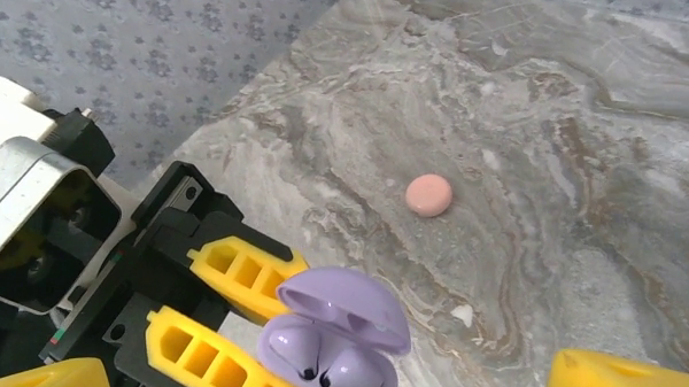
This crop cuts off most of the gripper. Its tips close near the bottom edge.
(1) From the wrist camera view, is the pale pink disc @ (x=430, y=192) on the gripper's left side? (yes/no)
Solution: No
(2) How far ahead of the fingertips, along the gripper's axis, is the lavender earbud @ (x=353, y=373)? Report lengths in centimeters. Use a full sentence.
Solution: The forward distance from the fingertips along the gripper's axis to the lavender earbud @ (x=353, y=373) is 3.3 cm.
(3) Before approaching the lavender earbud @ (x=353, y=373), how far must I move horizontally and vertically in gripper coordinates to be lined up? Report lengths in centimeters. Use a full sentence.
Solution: To line the gripper up with the lavender earbud @ (x=353, y=373) in its own frame, it should move 0.8 cm right and 3.4 cm down.
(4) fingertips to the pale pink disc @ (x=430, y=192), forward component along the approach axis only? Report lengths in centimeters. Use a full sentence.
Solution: Looking down the gripper's axis, the fingertips are behind the pale pink disc @ (x=430, y=192) by 36.8 cm.
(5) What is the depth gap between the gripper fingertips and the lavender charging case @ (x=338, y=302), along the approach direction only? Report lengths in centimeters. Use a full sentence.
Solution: In the pointing direction, the distance still to close between the jaws and the lavender charging case @ (x=338, y=302) is 4.5 cm.
